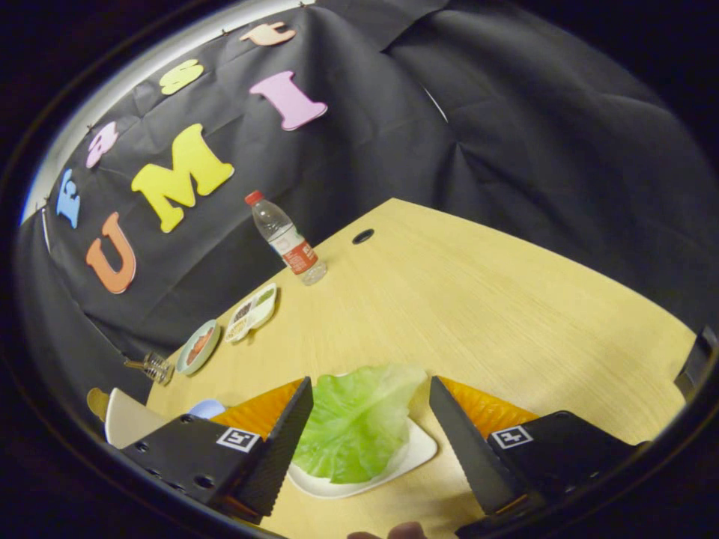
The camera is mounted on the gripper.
Query: How far do you reckon the divided dish at column 252, row 311 is from the table at column 491, row 314 (millimetres)? Number only.
Result: 489
Query: depth from camera for the surface at column 541, row 269
Measure in millimetres. Number only.
Result: 198
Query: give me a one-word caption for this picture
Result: lettuce
Query: Tell me how far into the scene the table at column 491, row 314 sits, measured from the camera. Measure in millimetres. Number only.
Result: 199
Query: Next: the surface at column 487, row 239 or the divided dish at column 252, row 311, which is closer to the camera?
Result: surface at column 487, row 239
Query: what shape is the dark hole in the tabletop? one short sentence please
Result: it looks like a small oval.
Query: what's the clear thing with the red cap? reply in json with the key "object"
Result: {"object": "plastic bottle"}
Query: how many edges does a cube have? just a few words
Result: twelve edges
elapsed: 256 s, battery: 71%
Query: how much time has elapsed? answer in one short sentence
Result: 256 s have elapsed.
